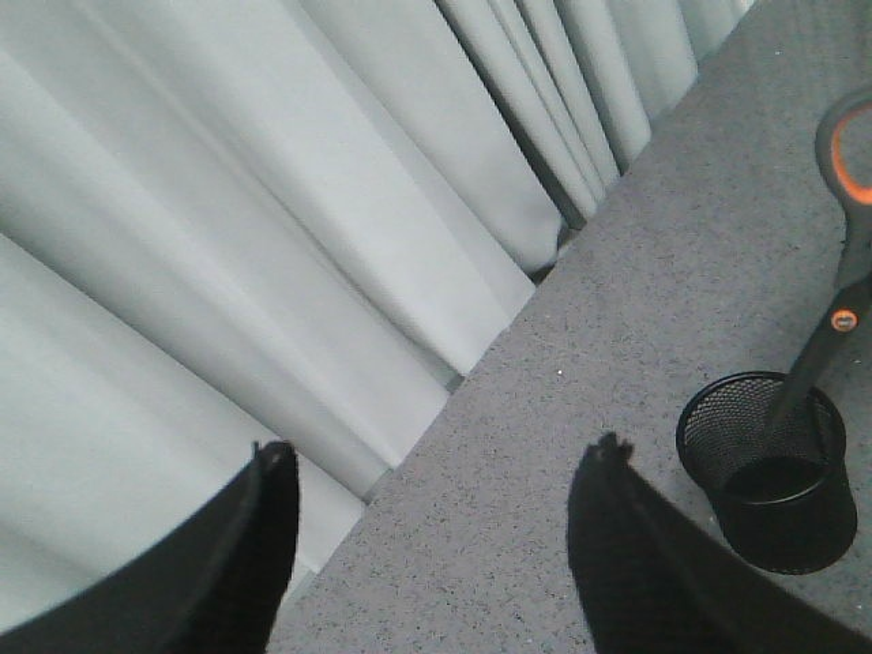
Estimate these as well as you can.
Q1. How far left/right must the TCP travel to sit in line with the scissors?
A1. 0.209 m to the right.

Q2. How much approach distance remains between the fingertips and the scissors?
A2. 0.215 m more.

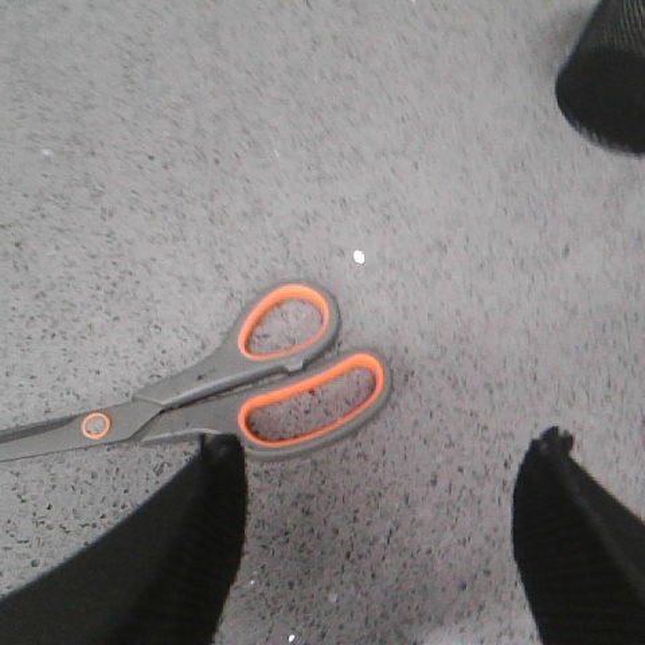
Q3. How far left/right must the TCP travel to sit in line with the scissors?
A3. 0.076 m to the left.

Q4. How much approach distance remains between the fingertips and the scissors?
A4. 0.147 m more.

